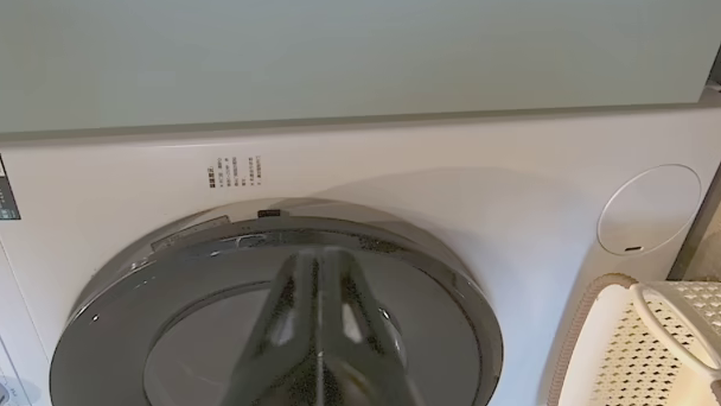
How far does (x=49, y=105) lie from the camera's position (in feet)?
1.405

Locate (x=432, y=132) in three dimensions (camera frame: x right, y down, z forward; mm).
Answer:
(61, -61, 508)

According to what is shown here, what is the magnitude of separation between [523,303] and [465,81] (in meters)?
0.288

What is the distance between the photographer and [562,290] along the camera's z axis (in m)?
0.658

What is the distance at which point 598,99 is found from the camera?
52.3 cm

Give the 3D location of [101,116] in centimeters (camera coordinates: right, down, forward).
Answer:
(-20.5, -6.8, 44.3)

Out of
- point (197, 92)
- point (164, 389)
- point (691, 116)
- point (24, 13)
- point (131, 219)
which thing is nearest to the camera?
point (24, 13)

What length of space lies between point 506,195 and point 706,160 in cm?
20.7

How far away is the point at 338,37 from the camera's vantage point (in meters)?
0.447

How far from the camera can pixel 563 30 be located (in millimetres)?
480

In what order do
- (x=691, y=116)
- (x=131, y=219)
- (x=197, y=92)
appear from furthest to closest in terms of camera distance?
(x=691, y=116) > (x=131, y=219) > (x=197, y=92)

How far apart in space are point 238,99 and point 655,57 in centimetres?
35.8

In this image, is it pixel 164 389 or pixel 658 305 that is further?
pixel 164 389

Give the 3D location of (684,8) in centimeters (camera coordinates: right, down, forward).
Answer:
(26.9, -16.1, 49.1)

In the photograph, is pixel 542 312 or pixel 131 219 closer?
pixel 131 219

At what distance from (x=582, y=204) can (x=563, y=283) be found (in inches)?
4.15

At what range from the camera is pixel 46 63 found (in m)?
0.411

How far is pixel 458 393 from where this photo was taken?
659 millimetres

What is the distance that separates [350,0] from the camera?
1.419 feet

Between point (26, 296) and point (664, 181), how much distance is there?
63.2cm

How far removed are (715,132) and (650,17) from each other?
15.8 centimetres

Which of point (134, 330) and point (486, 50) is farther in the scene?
point (134, 330)

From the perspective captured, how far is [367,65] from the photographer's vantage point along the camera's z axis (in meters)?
0.463
